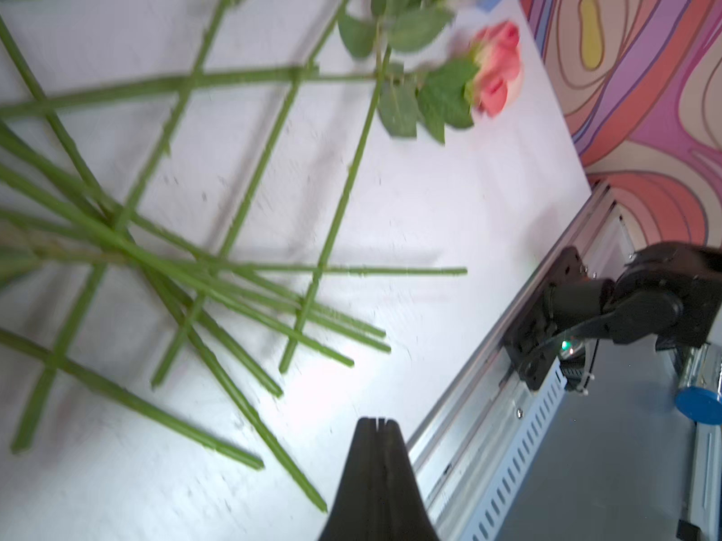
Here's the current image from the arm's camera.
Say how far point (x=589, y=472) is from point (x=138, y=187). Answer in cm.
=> 52.8cm
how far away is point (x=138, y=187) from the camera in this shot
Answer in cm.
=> 17.1cm
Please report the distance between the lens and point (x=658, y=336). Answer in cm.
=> 25.0cm
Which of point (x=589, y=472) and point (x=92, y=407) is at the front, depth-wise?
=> point (x=92, y=407)
